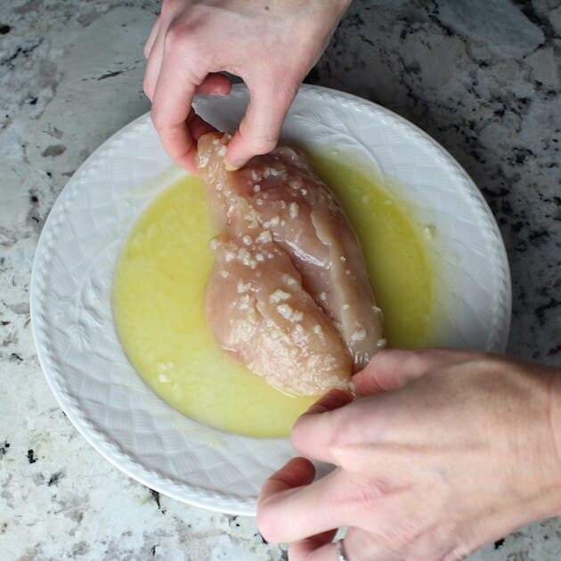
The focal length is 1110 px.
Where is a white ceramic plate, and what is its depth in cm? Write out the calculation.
Position in the image: (109, 225)
Endpoints: (44, 371), (468, 179)
Size in pixels = sqrt((468 - 44)^2 + (371 - 179)^2) = 465 px
Actual size ≈ 26.2 cm
Depth = focal length * actual size / size in pixels = 1110 * 26.2 / 465 = 62.5 cm
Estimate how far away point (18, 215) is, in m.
0.686
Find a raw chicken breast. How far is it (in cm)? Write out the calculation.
Position in the image: (294, 254)
Endpoints: (224, 134), (329, 386)
Size in pixels = sqrt((329 - 224)^2 + (386 - 134)^2) = 273 px
Actual size ≈ 15.1 cm
Depth = focal length * actual size / size in pixels = 1110 * 15.1 / 273 = 61.4 cm
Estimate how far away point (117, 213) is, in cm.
65.1
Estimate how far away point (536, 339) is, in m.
0.643
